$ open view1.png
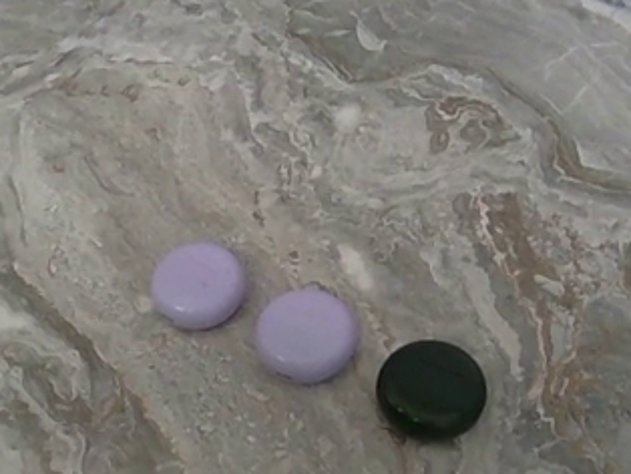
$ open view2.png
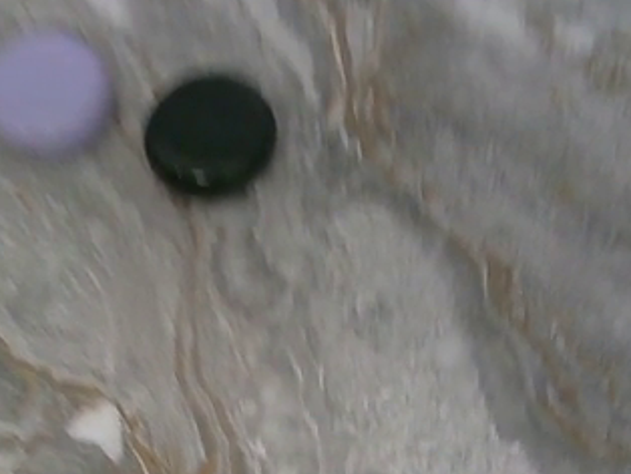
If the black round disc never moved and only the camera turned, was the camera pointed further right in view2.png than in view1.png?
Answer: yes
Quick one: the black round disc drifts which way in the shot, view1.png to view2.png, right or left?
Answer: left
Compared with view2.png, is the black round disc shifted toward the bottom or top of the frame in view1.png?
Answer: bottom
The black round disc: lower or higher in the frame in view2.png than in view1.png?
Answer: higher
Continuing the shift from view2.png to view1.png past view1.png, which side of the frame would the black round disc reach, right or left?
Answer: right
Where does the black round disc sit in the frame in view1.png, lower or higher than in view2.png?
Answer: lower
